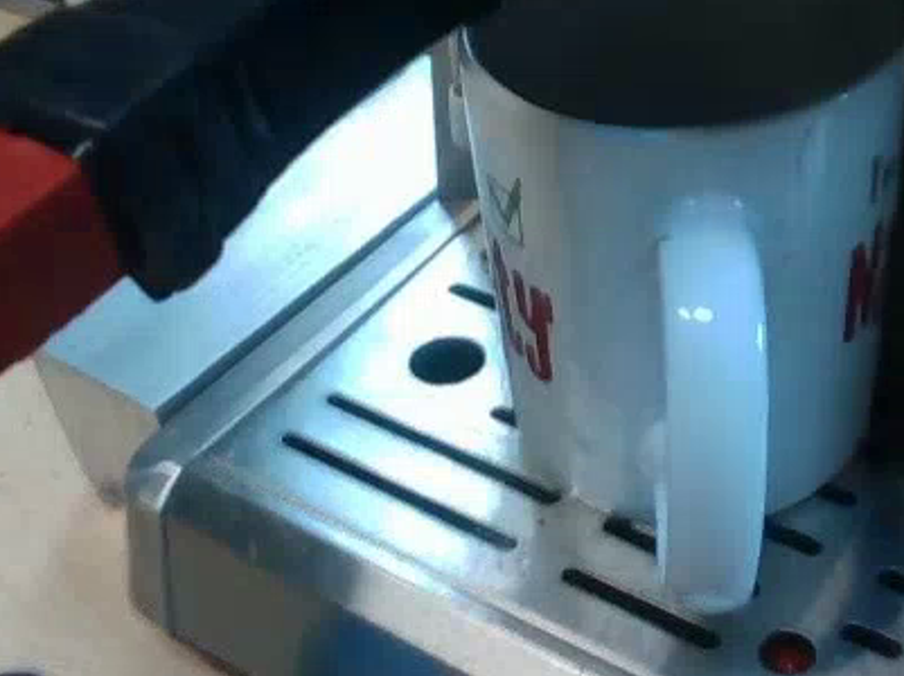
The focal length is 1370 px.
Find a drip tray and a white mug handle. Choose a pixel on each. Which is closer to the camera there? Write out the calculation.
Drip tray: at (355, 539), depth ≈ 29.4 cm
White mug handle: at (711, 487), depth ≈ 21.2 cm
Compare the depths: 21.2 < 29.4
Answer: white mug handle
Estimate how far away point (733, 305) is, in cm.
20.9
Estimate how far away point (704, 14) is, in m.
0.256
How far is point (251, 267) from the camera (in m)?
0.378
